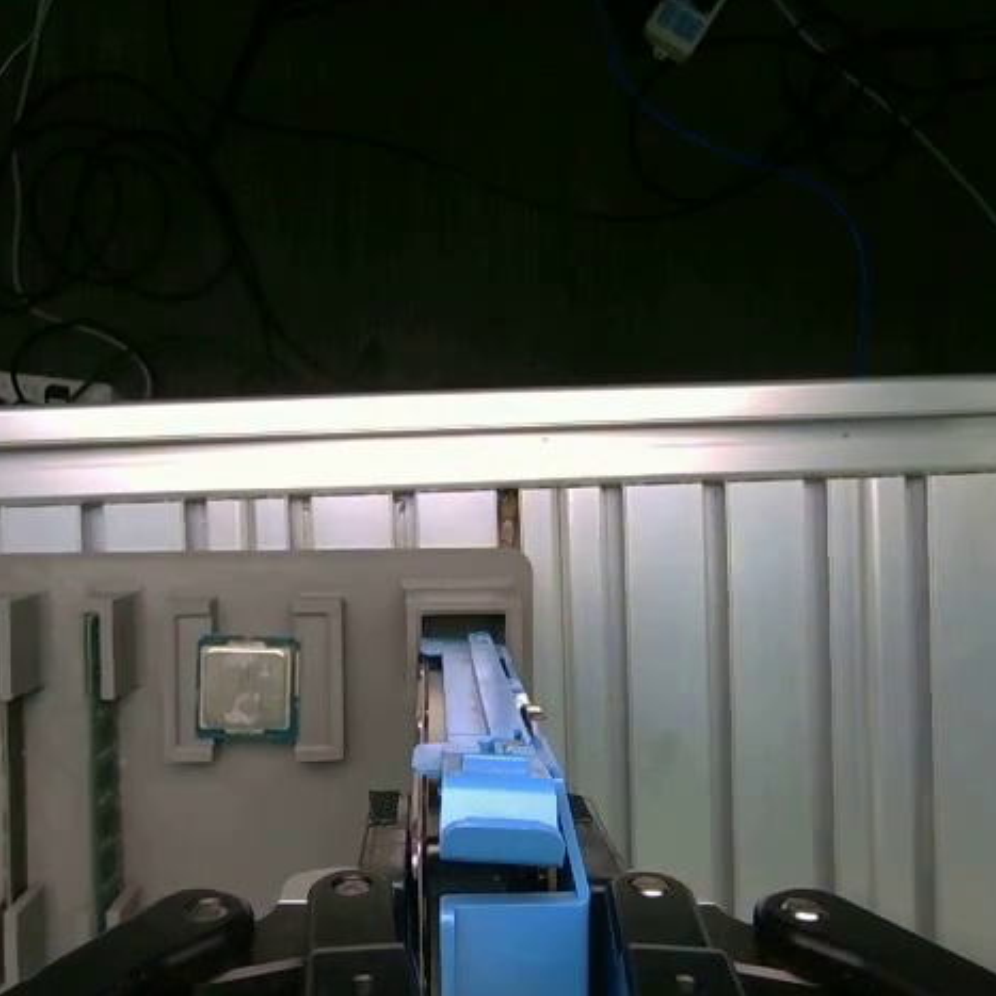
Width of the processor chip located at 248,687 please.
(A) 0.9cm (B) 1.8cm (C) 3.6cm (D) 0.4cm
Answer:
C
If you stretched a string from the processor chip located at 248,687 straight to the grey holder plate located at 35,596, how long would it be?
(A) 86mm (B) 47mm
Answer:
A
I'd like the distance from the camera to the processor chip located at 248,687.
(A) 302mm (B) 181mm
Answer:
A
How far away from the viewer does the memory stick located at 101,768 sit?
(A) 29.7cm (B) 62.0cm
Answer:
A
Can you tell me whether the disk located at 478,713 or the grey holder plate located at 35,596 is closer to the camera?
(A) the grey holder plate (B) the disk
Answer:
B
